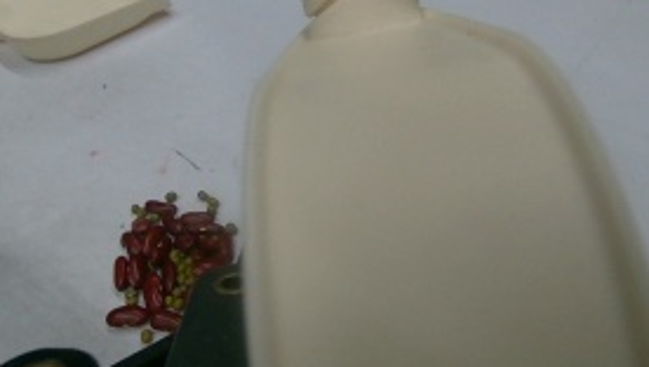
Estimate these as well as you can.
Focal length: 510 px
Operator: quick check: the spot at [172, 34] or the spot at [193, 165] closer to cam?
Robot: spot at [193, 165]
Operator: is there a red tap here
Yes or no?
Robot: no
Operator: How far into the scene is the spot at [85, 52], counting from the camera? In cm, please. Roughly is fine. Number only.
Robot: 34
